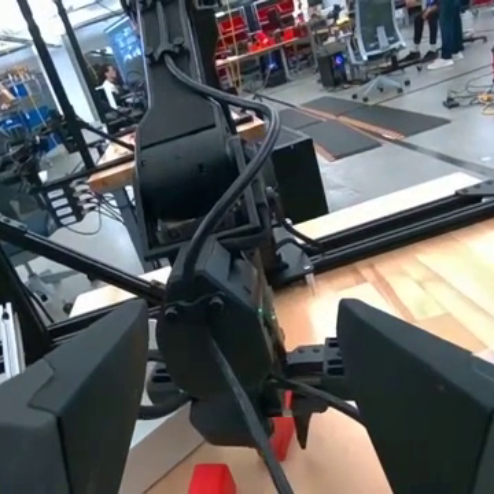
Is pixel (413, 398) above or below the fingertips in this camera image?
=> Below.
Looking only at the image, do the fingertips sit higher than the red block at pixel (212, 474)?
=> Yes.
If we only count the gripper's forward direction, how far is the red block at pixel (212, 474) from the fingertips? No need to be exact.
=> 17 centimetres.
